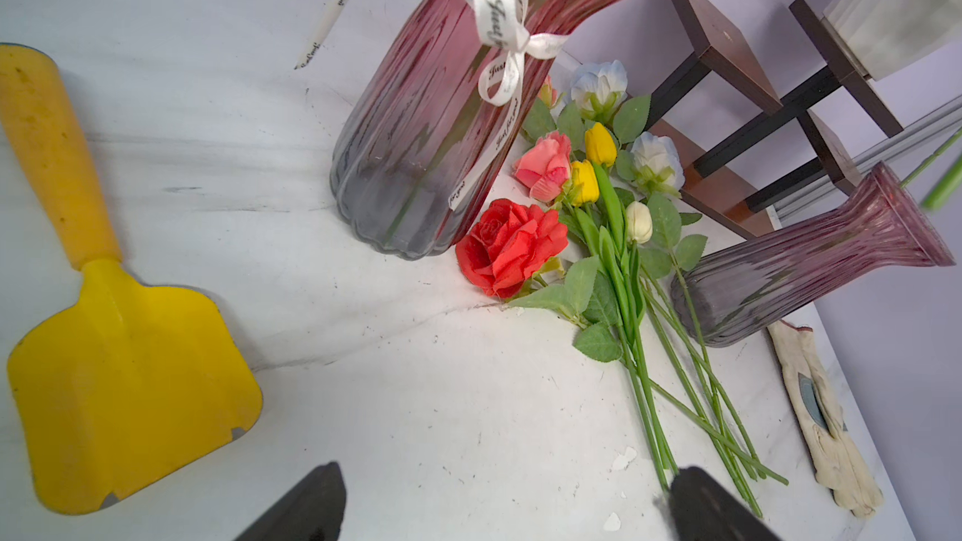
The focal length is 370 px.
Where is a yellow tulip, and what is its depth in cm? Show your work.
Position in the image: (601, 151)
Opposite edges: (594, 125), (605, 166)
Size in pixels = √((605 − 594)² + (166 − 125)²) = 42 px
Actual size ≈ 4.6 cm
Distance from the camera = focal length × actual size / size in pixels = 370 × 4.6 / 42 = 40.5 cm
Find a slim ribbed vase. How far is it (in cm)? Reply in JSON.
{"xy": [749, 283], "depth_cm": 39.2}
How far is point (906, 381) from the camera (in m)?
0.621
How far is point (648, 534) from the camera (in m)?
0.293
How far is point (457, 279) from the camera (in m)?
0.293
